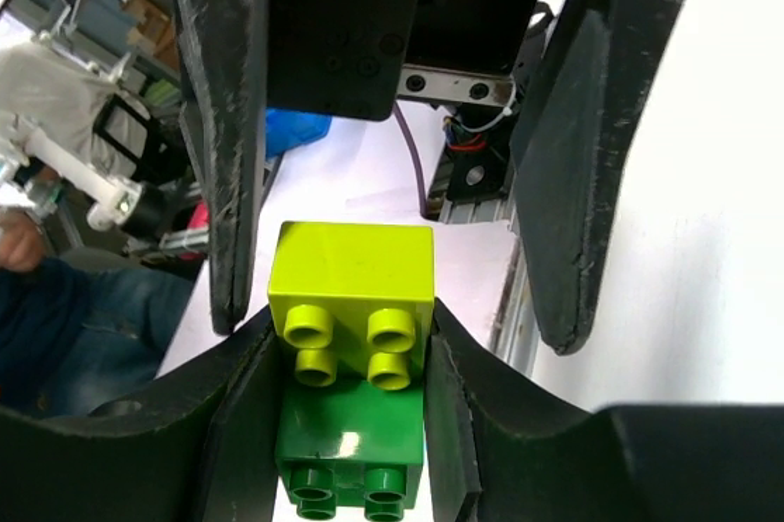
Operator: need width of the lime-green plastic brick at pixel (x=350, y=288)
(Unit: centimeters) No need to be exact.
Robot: 3 cm
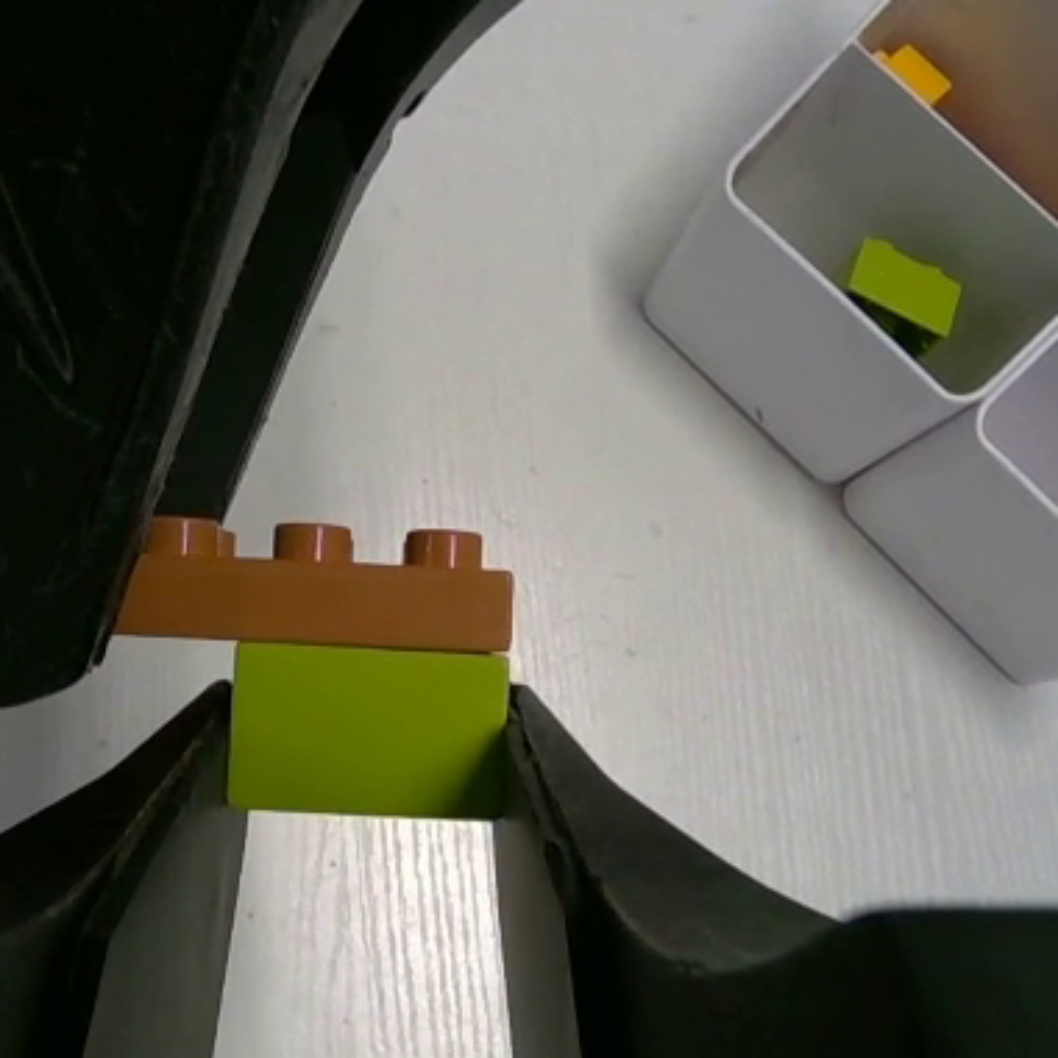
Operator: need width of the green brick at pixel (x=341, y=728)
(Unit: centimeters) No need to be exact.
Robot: 2 cm
